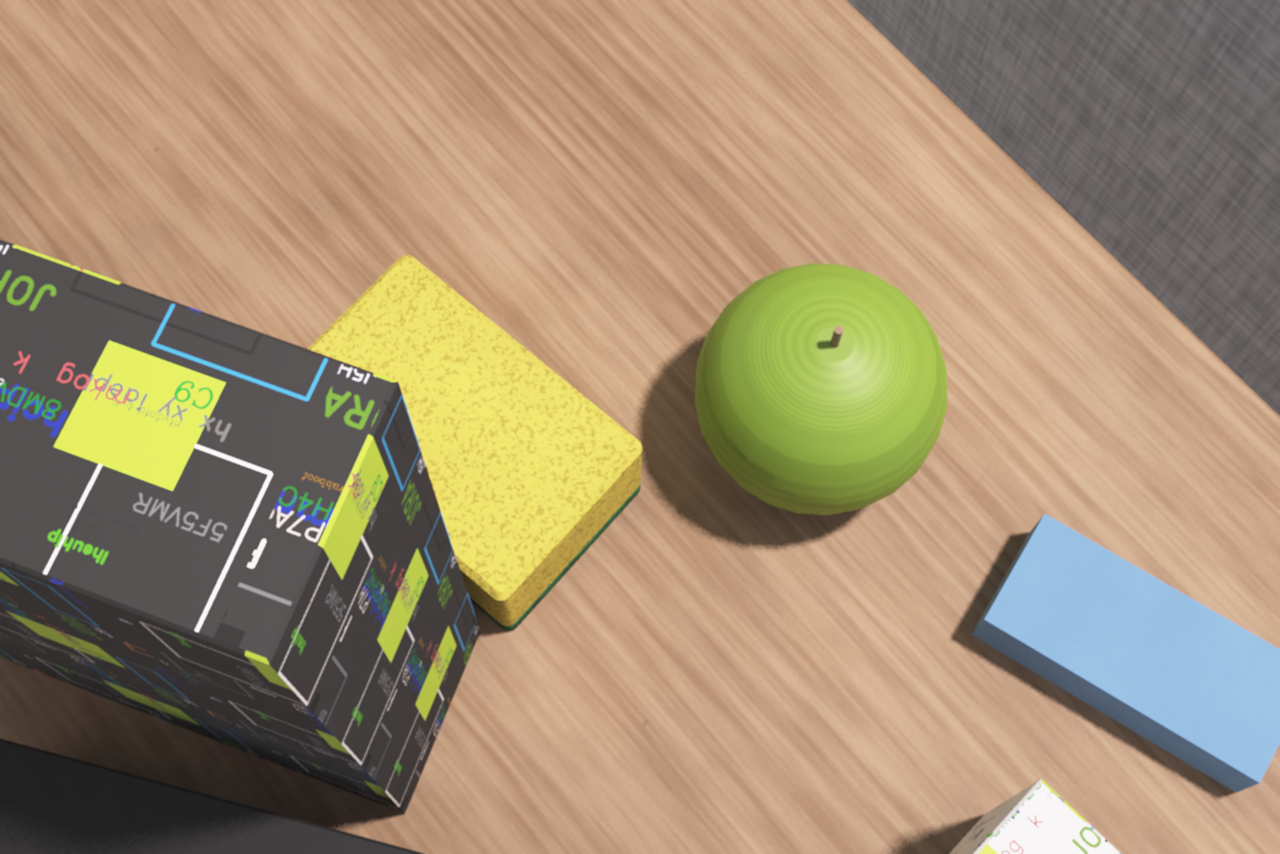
The block near [1139, 653] has a depth from the camera of 496mm.
The camera is separated from the sponge near [492, 437] by 494mm.
The depth of pixel [894, 456] is 481mm.
Pixel [681, 767] is at a depth of 502mm.
Measured in 3D, the distance from the sponge near [492, 437] to pixel [683, 359] is 82mm.
The camera is separated from pixel [26, 505] by 311mm.
From the viewpoint of this photo, pixel [427, 725] is 481mm away.
